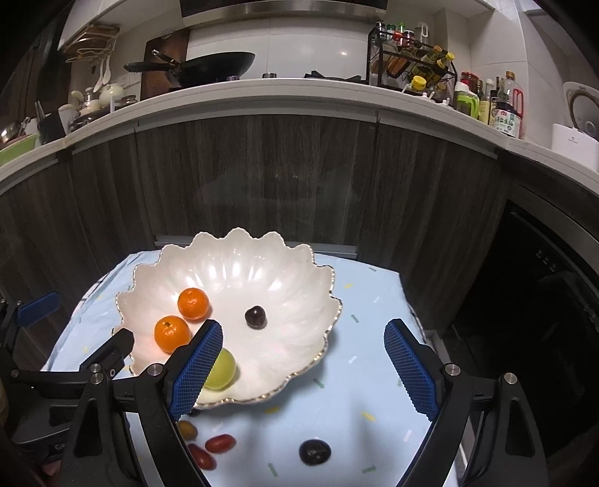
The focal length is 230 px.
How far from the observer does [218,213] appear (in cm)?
54.1

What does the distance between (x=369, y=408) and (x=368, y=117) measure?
1.641ft

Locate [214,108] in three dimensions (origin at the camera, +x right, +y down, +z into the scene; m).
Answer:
(-0.193, -0.325, 0.398)

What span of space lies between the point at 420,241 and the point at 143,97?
1.36 metres

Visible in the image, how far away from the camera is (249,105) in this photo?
1.310 ft

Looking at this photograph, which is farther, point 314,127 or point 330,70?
point 330,70

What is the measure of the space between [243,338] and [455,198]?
22.46 inches

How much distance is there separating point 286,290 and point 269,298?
27mm

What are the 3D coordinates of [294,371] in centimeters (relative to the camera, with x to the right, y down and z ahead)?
(-0.8, 10.3, 19.1)

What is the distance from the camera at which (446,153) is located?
42.6cm

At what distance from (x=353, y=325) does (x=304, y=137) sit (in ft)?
1.24

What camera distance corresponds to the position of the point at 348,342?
27.9cm

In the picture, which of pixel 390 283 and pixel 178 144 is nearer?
pixel 390 283

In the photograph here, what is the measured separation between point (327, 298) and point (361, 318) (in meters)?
0.08

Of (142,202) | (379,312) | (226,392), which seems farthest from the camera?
(142,202)

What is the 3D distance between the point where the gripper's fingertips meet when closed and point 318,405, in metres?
0.14

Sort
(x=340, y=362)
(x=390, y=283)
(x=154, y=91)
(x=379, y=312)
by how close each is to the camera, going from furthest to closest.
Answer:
1. (x=154, y=91)
2. (x=390, y=283)
3. (x=379, y=312)
4. (x=340, y=362)

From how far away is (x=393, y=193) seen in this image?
496 mm

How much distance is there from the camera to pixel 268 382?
0.21m

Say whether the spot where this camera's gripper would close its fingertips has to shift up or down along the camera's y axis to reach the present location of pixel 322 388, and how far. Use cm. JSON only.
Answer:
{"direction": "down", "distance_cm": 10.7}

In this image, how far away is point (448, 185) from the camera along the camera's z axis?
0.47 m

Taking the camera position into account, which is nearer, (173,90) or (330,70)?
(173,90)

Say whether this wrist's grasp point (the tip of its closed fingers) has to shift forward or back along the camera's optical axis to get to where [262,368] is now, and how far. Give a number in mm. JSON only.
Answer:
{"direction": "forward", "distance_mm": 108}

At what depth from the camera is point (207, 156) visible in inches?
18.17

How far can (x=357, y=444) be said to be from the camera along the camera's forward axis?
167 millimetres

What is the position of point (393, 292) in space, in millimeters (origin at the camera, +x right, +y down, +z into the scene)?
(142, 55, 344)

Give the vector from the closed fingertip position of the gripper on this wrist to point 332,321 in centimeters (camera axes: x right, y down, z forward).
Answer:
(2.9, 2.9, 10.4)
